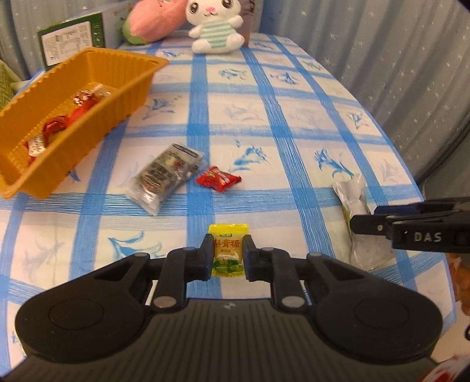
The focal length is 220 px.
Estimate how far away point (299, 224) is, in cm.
21.7
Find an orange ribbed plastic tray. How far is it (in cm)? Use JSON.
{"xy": [123, 97], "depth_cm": 23.9}
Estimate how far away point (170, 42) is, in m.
0.482
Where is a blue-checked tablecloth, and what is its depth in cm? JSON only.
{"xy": [294, 123], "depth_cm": 31.5}
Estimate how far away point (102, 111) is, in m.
0.216
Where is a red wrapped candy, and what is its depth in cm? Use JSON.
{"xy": [218, 183], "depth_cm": 21.5}
